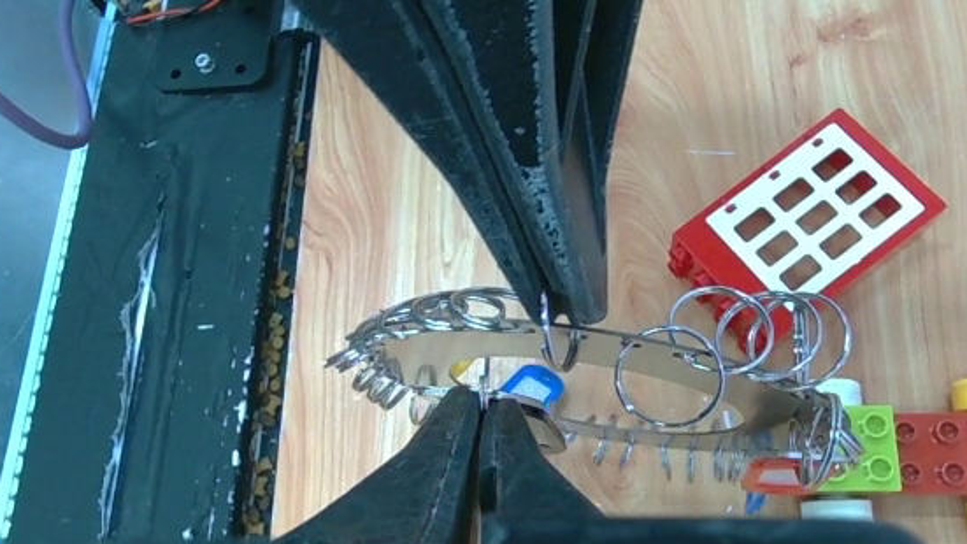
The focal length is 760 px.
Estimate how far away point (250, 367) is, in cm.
38.1
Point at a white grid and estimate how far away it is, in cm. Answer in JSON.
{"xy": [797, 165], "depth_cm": 32.7}
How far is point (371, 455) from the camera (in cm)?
35.7
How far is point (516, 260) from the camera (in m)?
0.14
